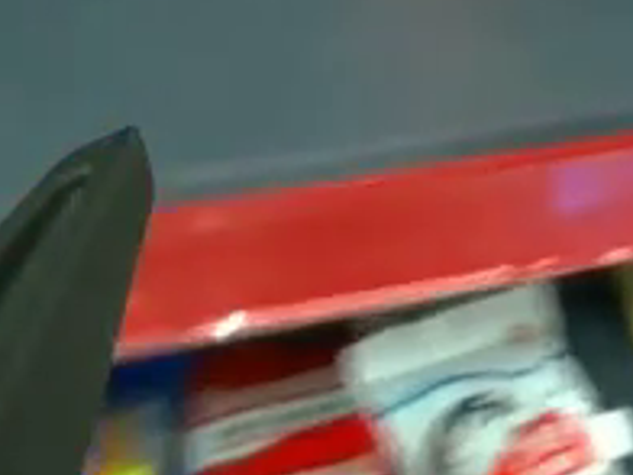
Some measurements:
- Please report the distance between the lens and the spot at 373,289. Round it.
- 32 centimetres
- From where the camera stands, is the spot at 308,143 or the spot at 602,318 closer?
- the spot at 308,143
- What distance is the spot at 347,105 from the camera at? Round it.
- 33 centimetres
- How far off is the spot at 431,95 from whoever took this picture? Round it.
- 33 centimetres
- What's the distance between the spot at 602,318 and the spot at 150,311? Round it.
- 52 centimetres
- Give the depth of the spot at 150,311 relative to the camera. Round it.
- 32 centimetres
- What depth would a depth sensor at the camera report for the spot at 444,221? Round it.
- 31 centimetres
